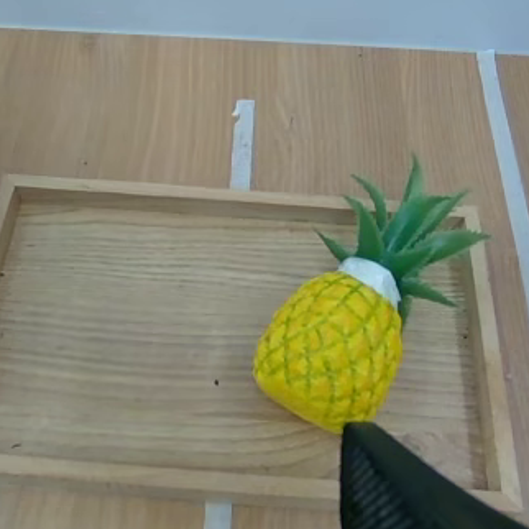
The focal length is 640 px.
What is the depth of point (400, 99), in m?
0.417
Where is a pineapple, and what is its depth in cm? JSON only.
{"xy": [327, 354], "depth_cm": 25.6}
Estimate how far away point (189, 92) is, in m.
0.417
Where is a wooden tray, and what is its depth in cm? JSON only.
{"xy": [120, 304], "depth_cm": 32.8}
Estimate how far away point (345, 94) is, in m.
0.419
